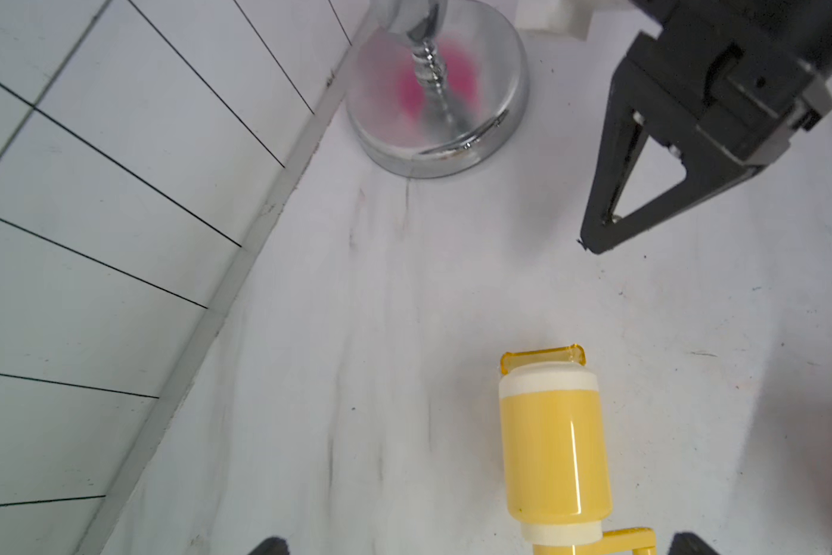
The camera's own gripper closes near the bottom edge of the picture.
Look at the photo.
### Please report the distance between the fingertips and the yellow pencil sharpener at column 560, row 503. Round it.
The yellow pencil sharpener at column 560, row 503 is 0.08 m away.

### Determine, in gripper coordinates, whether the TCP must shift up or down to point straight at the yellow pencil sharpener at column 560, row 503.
Move down.

